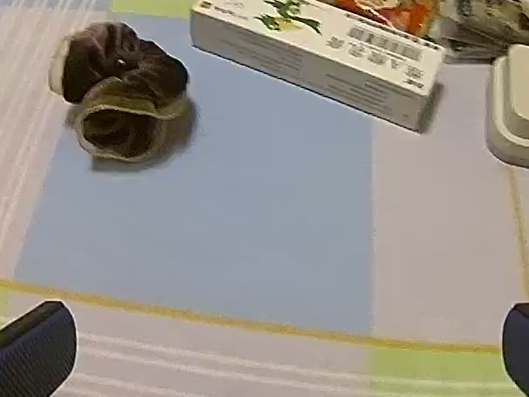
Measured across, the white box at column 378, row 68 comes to 4.5cm.
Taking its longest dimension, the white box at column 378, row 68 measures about 12.6cm.
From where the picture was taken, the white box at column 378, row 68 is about 31.0cm away.
